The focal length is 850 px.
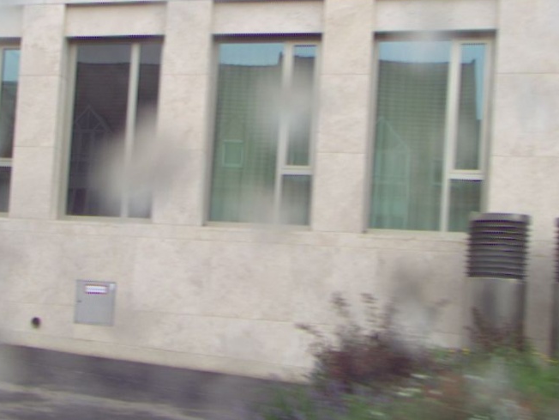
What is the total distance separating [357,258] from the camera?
13.8 meters

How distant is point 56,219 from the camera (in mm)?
15074

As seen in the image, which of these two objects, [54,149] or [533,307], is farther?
[54,149]

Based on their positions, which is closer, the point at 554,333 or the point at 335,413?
the point at 335,413

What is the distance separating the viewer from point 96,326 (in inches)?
569

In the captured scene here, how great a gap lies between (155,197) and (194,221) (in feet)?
3.03

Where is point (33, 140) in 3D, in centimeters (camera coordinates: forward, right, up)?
(1509, -445, 120)

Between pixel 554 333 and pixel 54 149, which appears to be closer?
pixel 554 333

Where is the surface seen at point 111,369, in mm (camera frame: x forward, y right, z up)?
(12384, -2528, -2306)

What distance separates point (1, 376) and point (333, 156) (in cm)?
649

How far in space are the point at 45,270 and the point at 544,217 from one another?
27.5 feet

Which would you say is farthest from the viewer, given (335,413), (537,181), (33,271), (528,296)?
(33,271)

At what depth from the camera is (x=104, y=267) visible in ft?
47.7

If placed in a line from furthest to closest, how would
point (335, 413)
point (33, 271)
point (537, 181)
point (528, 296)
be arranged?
1. point (33, 271)
2. point (537, 181)
3. point (528, 296)
4. point (335, 413)

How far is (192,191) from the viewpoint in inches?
569

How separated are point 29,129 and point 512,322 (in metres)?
8.85

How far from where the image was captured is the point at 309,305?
45.5 feet

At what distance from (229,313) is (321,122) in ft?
11.2

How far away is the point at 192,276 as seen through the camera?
46.8 feet

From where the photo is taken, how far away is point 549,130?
1362 cm

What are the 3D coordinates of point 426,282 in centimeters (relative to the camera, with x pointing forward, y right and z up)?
(1362, 230, -112)

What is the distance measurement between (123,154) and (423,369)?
10039mm

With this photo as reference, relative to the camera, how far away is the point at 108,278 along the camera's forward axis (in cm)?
1453
